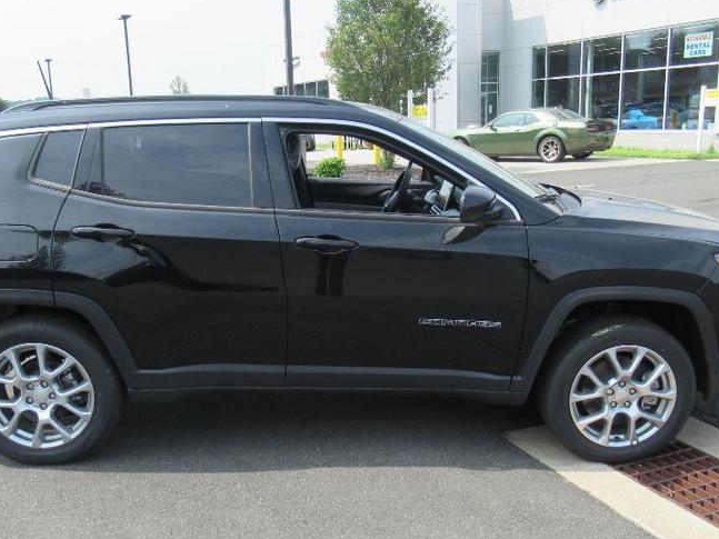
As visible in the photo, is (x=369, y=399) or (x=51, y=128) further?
(x=369, y=399)

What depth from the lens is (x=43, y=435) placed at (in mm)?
3958

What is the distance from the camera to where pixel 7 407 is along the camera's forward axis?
12.9 feet

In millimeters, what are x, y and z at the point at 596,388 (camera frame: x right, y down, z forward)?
(1210, 609, 3943)

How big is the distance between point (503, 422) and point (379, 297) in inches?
49.9

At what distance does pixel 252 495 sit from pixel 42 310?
145 cm

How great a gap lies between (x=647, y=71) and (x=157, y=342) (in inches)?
972

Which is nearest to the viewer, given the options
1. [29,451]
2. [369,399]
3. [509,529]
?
[509,529]

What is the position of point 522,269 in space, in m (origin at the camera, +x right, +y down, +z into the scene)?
(0.80, 0.00, 3.80)

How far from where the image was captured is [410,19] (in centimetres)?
1894

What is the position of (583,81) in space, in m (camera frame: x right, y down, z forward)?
(7.94, -6.63, 27.72)

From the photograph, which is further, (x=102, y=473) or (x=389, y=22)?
(x=389, y=22)

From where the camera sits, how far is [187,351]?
12.8 ft

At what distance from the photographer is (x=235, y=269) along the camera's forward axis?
3.80m

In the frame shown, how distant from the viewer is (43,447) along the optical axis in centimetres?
395

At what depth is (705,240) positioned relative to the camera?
3939 mm

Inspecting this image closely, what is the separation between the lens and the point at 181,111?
13.1ft

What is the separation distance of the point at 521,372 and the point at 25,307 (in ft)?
8.53

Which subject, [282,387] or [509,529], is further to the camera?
[282,387]

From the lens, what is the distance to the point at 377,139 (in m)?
4.02

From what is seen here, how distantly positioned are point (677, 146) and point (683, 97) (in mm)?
1521

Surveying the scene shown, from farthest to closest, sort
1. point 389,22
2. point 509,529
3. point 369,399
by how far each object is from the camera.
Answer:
1. point 389,22
2. point 369,399
3. point 509,529

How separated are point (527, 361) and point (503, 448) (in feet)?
1.84
